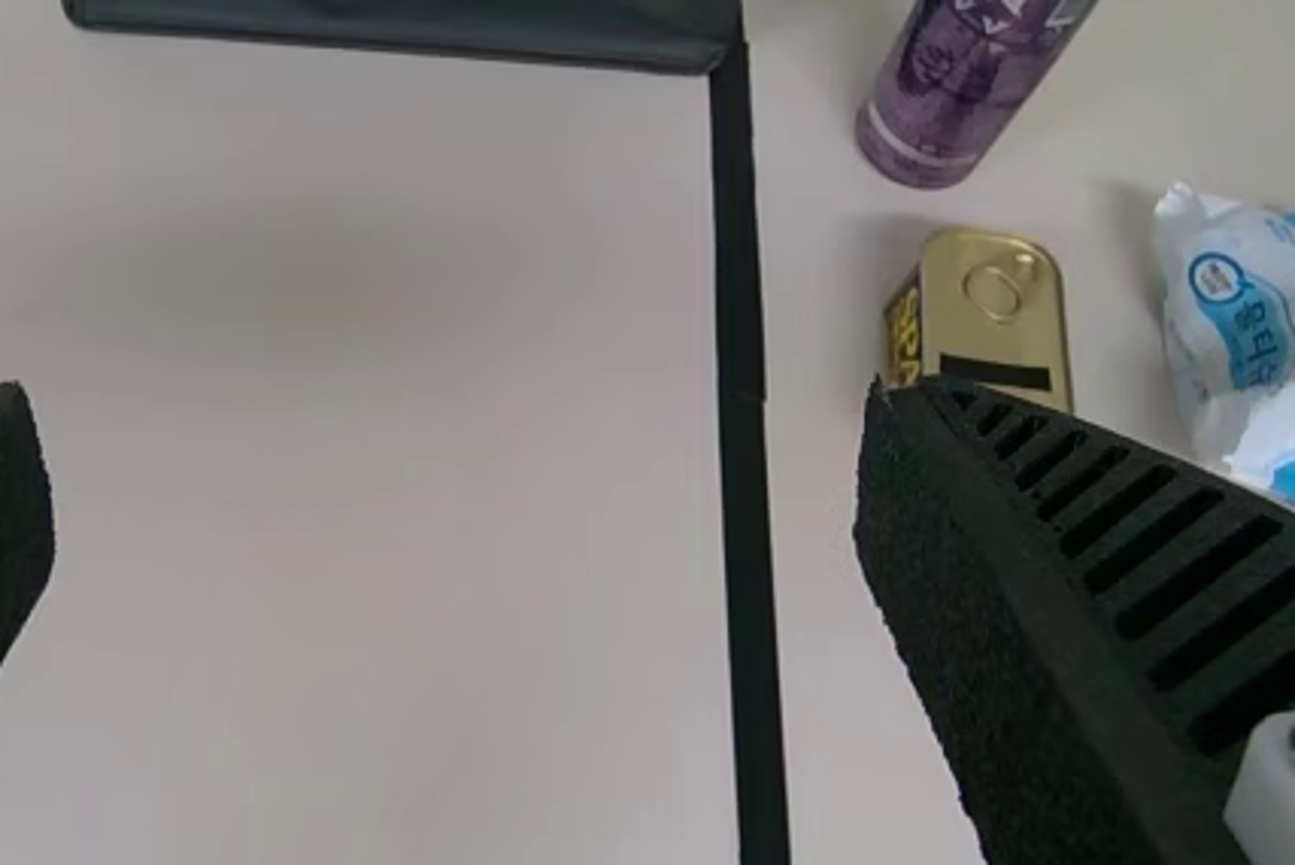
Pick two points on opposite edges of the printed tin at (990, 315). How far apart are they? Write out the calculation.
Actual size ≈ 6.4 cm
Edge pixels: (891, 301), (1065, 326)
Size in the image = √((1065 - 891)² + (326 - 301)²) = 176 px
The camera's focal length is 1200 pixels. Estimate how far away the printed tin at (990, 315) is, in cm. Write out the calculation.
Distance = focal length × actual size / size in the image = 1200 × 6.4 / 176 = 43.6 cm
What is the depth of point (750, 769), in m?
0.414
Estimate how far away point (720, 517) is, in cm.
45.2
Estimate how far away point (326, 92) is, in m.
0.522
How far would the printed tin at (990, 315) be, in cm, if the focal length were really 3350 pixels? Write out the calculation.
Distance = focal length × actual size / size in the image = 3350 × 6.4 / 176 = 121.8 cm
